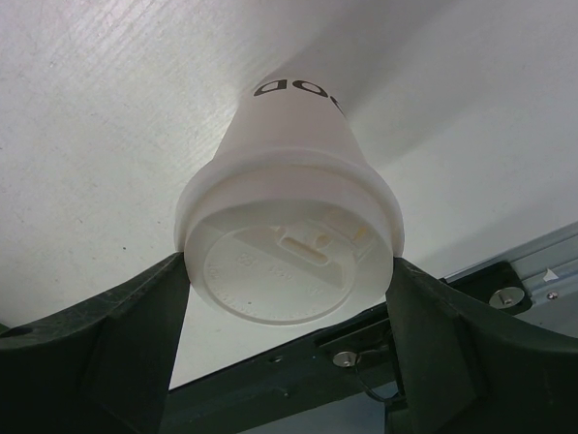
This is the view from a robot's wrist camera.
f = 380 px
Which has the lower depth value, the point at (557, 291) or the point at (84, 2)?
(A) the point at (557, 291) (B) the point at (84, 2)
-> B
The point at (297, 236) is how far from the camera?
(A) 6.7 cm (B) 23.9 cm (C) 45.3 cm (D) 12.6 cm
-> D
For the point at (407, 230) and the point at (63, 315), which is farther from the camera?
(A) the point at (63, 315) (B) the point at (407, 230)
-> B
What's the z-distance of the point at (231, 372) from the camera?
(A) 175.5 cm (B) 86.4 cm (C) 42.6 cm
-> C
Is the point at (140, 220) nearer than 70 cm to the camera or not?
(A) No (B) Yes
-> B
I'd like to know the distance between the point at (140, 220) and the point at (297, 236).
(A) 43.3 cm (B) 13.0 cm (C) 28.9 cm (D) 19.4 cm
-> D
